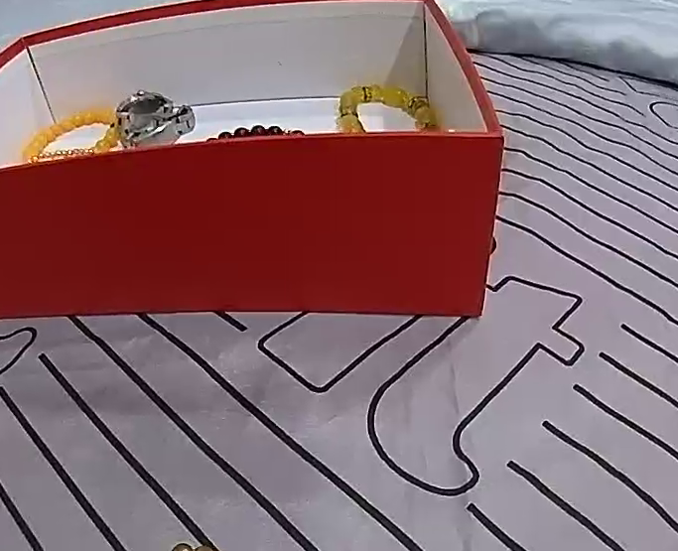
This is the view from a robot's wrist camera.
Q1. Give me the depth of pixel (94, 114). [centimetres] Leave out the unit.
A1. 34.0

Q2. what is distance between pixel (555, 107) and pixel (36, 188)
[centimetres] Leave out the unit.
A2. 27.5

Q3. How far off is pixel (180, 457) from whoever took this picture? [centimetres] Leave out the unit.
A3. 16.4

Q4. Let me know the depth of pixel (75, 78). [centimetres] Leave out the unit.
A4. 33.1

